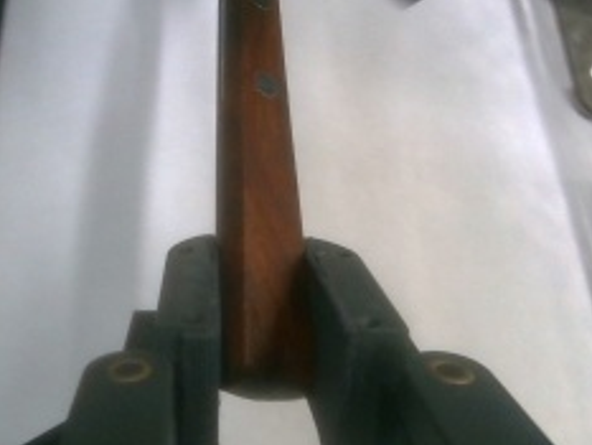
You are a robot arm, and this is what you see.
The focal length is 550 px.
(1) Is the spot at column 257, row 130 at less than 5.9 cm from the camera? Reply YES or NO.
Solution: NO
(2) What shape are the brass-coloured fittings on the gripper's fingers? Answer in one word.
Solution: Round
(3) How far from the spot at column 257, row 130 is pixel column 13, row 199 (cm)? Roughly is fine.
Solution: 8 cm
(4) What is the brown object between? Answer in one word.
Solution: Fingers
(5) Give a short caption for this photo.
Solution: Gripper holding a brown wooden handle
(6) Where along the depth axis is pixel column 473, row 26, counting from the camera (cm)? Roughly is fine.
Solution: 26 cm
